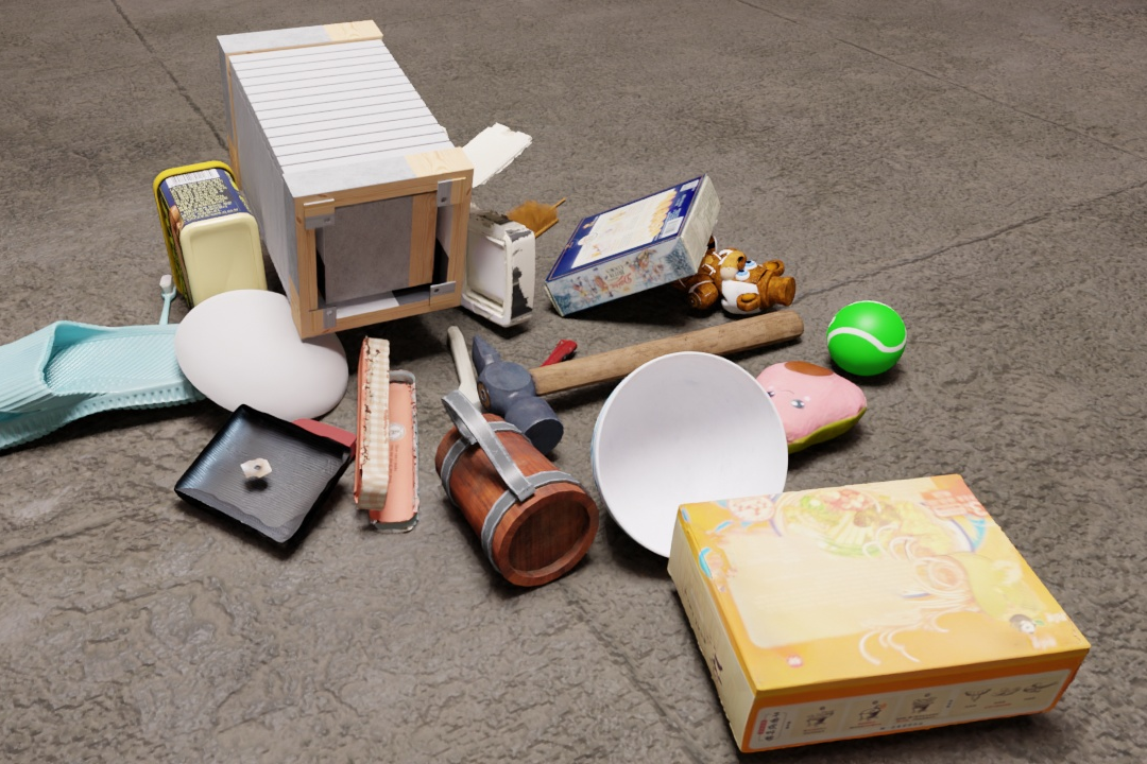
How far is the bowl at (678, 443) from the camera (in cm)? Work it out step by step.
Edge pixels: (601, 498), (771, 400)
Actual span across the view ≈ 14.2 cm
Span in pixels = √((771 − 601)² + (498 − 400)²) = 196 px
Focal length ≈ 970 px
Distance from the camera = focal length × actual span ÷ span in pixels = 970 × 14.2 ÷ 196 = 70.3 cm
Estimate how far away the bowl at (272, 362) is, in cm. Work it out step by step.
Edge pixels: (175, 355), (344, 355)
Actual span across the view ≈ 14.4 cm
Span in pixels = 344 − 175 = 169 px
Distance from the camera = focal length × actual span ÷ span in pixels = 970 × 14.4 ÷ 169 = 82.7 cm
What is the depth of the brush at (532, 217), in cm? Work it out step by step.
Edge pixels: (505, 216), (565, 198)
Actual span across the view ≈ 7.0 cm
Span in pixels = √((565 − 505)² + (216 − 198)²) = 63 px
Distance from the camera = focal length × actual span ÷ span in pixels = 970 × 7.0 ÷ 63 = 107.8 cm
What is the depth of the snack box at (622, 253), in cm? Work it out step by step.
Edge pixels: (545, 280), (717, 218)
Actual span across the view ≈ 17.7 cm
Span in pixels = √((717 − 545)² + (280 − 218)²) = 183 px
Distance from the camera = focal length × actual span ÷ span in pixels = 970 × 17.7 ÷ 183 = 93.8 cm
